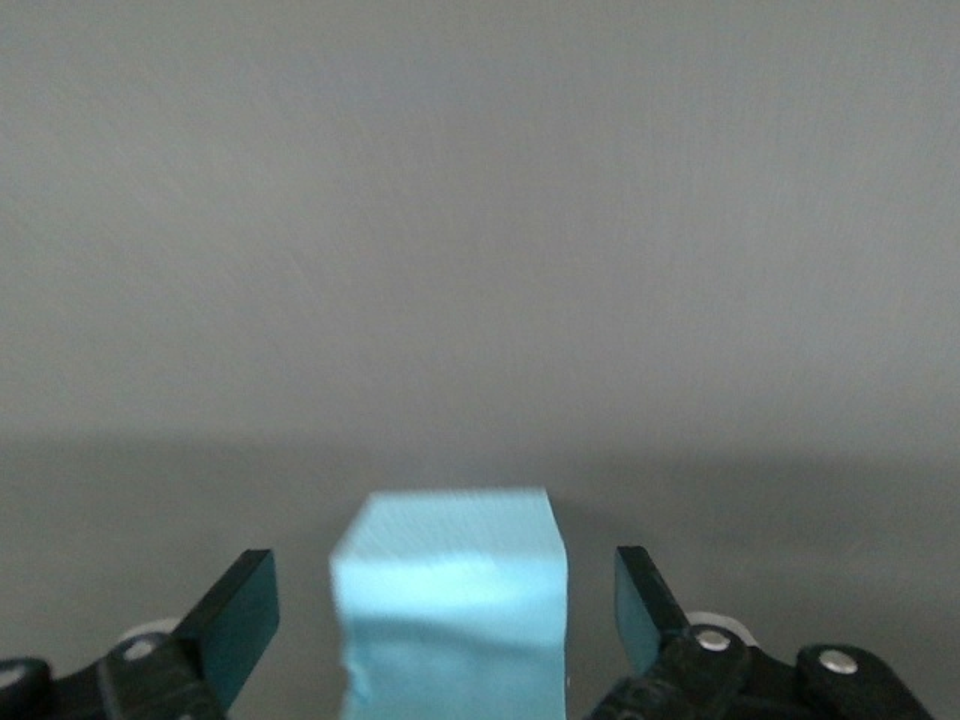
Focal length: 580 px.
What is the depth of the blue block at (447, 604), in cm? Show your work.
Actual size ~ 6.5 cm
Opposite edges: (335, 604), (567, 604)
Apparent size = 567 - 335 = 232 px
Distance from the camera = focal length * actual size / apparent size = 580 * 6.5 / 232 = 16.2 cm
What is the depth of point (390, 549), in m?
0.168
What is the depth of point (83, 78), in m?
0.189
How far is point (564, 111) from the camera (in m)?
0.189
